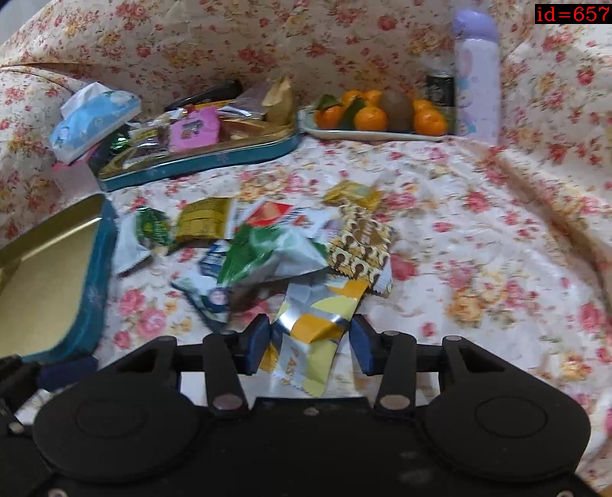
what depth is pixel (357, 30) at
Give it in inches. About 12.3 inches.
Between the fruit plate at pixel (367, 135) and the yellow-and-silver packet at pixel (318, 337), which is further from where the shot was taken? The fruit plate.
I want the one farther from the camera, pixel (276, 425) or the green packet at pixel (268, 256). The green packet at pixel (268, 256).
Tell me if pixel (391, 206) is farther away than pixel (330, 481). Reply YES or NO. YES.
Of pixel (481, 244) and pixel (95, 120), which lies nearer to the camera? Pixel (481, 244).
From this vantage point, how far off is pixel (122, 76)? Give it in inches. About 14.4 inches.
